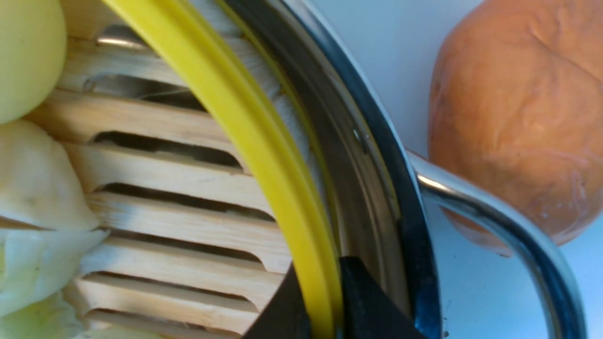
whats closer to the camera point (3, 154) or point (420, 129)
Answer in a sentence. Comparing point (3, 154) with point (420, 129), the nearer to the camera is point (3, 154).
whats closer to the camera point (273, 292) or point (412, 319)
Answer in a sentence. Comparing point (273, 292) with point (412, 319), the nearer to the camera is point (412, 319).
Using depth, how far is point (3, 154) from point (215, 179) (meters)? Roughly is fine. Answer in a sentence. A straight line from point (3, 154) to point (215, 179) would be 0.05m long.
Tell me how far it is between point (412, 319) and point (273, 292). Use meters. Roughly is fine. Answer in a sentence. The estimated distance from point (273, 292) to point (412, 319) is 0.04m.
